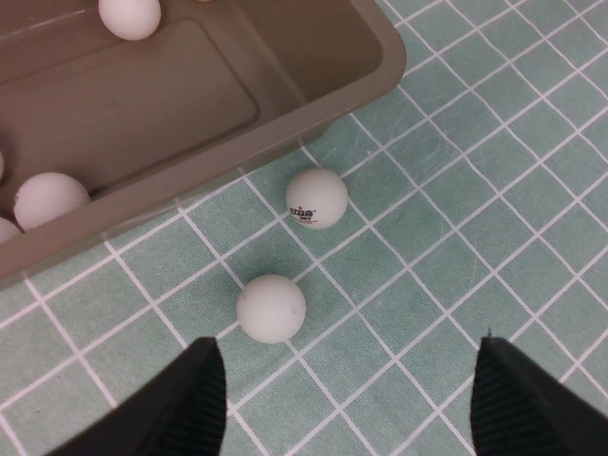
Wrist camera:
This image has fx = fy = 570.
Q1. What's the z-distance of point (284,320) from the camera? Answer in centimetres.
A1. 31.5 cm

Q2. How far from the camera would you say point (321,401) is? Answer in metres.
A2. 0.330 m

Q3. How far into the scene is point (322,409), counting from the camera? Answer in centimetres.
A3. 32.8 cm

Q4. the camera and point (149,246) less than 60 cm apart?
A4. Yes

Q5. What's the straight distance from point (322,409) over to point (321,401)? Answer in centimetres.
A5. 0.4 cm

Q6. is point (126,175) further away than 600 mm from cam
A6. No

